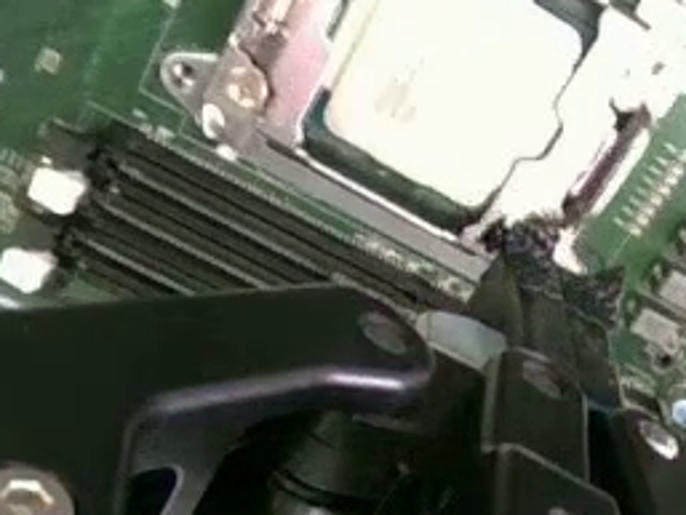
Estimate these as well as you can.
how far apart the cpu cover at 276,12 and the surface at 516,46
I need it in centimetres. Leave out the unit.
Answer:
4.7
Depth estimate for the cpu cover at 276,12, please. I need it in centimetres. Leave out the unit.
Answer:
21.5
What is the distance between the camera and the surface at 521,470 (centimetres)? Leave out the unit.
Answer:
9.4
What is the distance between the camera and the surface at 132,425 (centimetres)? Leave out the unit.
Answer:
8.5
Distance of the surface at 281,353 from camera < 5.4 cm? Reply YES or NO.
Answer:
NO.
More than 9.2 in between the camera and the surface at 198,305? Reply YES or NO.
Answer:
NO.
